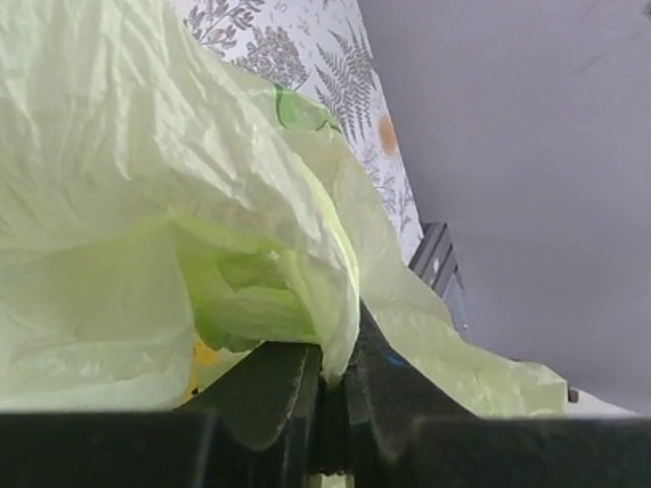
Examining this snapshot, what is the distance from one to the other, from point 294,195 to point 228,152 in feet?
0.05

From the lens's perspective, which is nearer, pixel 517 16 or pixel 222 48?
pixel 222 48

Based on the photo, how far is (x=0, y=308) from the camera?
0.14 metres

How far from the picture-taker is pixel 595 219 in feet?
2.10

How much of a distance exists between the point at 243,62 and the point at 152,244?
0.30 meters

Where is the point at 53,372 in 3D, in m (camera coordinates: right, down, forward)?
(-0.061, 0.029, 0.142)

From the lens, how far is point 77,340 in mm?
141

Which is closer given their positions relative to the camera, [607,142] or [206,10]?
[206,10]

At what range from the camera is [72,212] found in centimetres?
12.3

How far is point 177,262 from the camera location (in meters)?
0.13

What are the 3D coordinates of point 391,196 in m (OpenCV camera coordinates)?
(0.064, -0.046, 0.604)

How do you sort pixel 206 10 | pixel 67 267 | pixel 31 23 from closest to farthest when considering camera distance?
pixel 31 23
pixel 67 267
pixel 206 10

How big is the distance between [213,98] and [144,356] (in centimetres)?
6.1

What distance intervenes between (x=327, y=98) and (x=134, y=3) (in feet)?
1.29

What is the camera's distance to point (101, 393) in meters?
0.14

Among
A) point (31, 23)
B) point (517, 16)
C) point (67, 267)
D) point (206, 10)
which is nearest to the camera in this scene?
point (31, 23)

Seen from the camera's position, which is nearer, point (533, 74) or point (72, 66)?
point (72, 66)

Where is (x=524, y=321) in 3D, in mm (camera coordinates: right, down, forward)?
(236, 91, 738)

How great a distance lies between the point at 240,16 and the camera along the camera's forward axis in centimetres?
40.1

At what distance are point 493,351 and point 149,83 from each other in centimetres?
72.2

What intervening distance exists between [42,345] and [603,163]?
58.5cm

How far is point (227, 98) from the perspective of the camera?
11.8 centimetres

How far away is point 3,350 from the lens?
0.14 m
